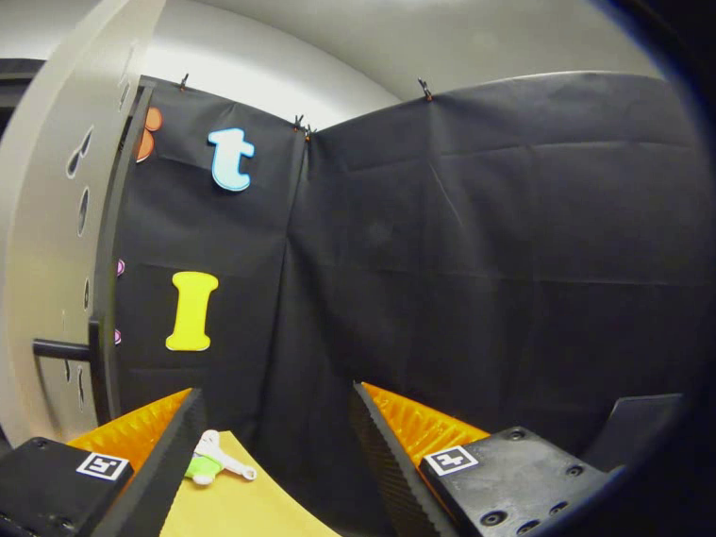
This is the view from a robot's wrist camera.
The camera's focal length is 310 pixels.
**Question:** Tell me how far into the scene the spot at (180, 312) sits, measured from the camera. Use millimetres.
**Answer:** 1074 millimetres

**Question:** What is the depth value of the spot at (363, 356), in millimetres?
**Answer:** 1045 millimetres

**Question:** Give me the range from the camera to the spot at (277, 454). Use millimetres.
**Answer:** 1285 millimetres

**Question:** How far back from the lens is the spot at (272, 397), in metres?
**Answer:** 1.361 metres

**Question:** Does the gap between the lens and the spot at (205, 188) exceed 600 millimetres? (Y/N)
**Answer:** Y

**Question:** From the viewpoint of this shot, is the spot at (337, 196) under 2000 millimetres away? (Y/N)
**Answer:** Y

